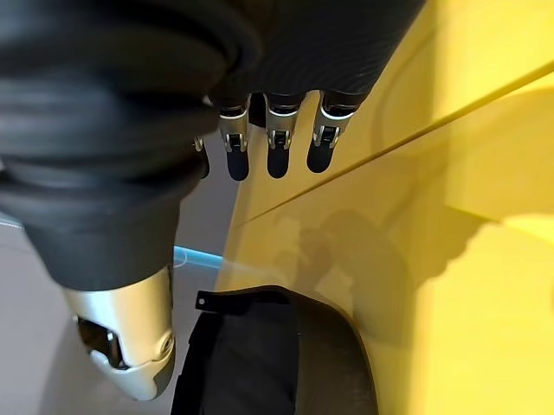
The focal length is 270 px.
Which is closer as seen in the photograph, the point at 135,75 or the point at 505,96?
the point at 135,75

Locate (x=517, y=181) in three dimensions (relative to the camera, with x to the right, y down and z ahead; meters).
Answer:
(0.101, -0.016, 0.108)

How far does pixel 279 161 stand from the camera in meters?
0.168

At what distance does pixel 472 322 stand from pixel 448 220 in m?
0.047

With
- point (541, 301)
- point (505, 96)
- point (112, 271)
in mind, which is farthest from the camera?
point (505, 96)

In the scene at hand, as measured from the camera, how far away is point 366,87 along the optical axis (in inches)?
3.38

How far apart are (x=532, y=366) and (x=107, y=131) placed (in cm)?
14.3

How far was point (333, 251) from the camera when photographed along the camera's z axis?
22.3 cm

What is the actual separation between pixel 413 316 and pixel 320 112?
113mm

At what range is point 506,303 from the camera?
0.104 m

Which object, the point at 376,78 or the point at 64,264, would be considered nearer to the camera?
the point at 64,264

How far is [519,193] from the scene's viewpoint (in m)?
0.107

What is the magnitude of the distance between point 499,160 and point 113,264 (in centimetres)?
14.9

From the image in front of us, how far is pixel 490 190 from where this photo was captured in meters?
0.117

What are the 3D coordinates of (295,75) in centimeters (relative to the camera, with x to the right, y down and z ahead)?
(0.9, -4.1, 7.6)

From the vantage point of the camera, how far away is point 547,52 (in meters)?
0.104

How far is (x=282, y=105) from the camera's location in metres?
0.125

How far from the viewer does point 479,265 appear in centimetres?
11.6

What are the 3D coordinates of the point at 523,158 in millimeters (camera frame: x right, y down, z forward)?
(103, -25, 108)

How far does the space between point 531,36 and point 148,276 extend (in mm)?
173

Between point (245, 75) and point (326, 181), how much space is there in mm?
193

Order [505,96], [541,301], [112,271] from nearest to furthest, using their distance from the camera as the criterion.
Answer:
[112,271] → [541,301] → [505,96]
